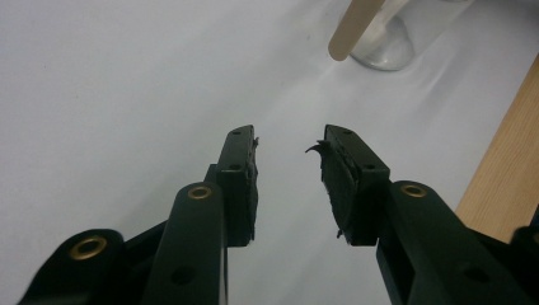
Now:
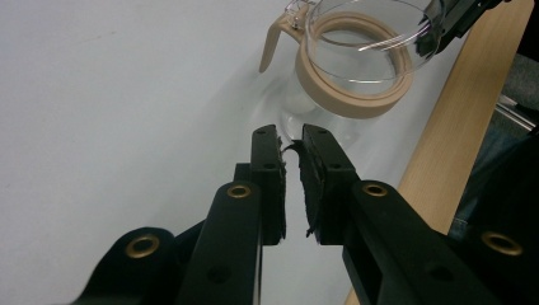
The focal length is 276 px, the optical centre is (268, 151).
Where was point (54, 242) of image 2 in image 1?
[40, 217]
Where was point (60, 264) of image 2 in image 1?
[44, 246]
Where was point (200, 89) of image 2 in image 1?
[234, 54]
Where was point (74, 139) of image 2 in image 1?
[79, 95]
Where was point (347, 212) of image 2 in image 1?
on the gripper
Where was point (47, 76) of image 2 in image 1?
[56, 18]
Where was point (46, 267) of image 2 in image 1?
[27, 247]
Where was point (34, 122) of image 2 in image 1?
[34, 69]
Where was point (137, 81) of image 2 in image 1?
[162, 37]
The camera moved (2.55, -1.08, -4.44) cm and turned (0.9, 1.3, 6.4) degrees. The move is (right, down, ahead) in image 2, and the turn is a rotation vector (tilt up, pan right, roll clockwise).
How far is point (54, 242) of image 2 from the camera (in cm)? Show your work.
Match in image 1: (40, 217)
Lens distortion: small
Corrected for the turn = (40, 217) rotated by (-0.9, -1.3, -6.4) degrees = (37, 249)
Disparity in x = 37 - 54 = -17 px
Pixels from centre = 37 - 268 = -231 px
Depth = (focal length * move right - pixels from centre * move ahead) / disparity = (276 * 2.55 - (-231) * (-4.44)) / (-17) = (703.8 - 1025.64) / (-17) = -321.84 / (-17) = 18.9 cm
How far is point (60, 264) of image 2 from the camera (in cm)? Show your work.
Match in image 1: (44, 246)
Lens distortion: small
Corrected for the turn = (44, 246) rotated by (-0.9, -1.3, -6.4) degrees = (45, 278)
Disparity in x = 45 - 60 = -15 px
Pixels from centre = 45 - 268 = -223 px
Depth = (focal length * move right - pixels from centre * move ahead) / disparity = (276 * 2.55 - (-223) * (-4.44)) / (-15) = (703.8 - 990.12) / (-15) = -286.32 / (-15) = 19.1 cm
